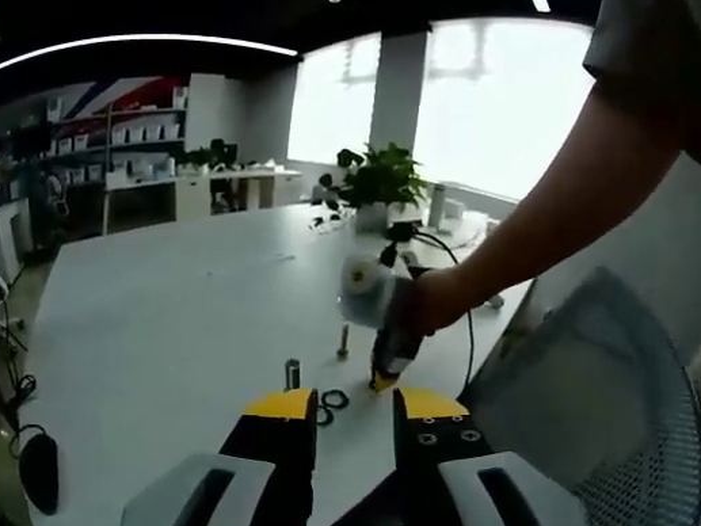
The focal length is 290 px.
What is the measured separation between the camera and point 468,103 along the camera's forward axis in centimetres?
232.0

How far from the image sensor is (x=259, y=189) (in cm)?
369.1

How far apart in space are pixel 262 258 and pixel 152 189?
14.795 ft

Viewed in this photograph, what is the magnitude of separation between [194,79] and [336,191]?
5.561m

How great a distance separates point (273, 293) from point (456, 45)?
307.8cm

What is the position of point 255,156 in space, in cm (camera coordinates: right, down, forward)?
(-187.0, -209.7, 518.1)

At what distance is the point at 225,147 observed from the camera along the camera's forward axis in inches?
145.44

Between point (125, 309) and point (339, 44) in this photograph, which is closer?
point (125, 309)

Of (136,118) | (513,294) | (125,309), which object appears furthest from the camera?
(136,118)

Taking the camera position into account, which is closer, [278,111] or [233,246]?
[233,246]

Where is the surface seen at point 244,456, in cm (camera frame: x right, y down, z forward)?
(-2.9, 5.4, 6.3)

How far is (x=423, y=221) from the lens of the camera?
1.442 m

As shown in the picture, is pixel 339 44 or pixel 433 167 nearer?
pixel 433 167

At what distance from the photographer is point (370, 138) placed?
3.056 metres

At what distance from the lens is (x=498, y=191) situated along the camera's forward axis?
93.74 inches

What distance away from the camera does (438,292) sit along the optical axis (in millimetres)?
285

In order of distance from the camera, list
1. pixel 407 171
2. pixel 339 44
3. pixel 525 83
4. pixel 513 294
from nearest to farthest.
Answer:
pixel 513 294, pixel 407 171, pixel 525 83, pixel 339 44

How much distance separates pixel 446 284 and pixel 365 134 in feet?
11.533

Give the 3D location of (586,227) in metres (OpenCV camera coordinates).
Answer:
(0.198, -0.030, 0.180)

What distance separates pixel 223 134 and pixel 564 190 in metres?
6.239

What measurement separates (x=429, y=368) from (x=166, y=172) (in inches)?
136.66

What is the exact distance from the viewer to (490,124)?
2242 millimetres

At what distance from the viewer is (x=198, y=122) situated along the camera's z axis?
4.644m
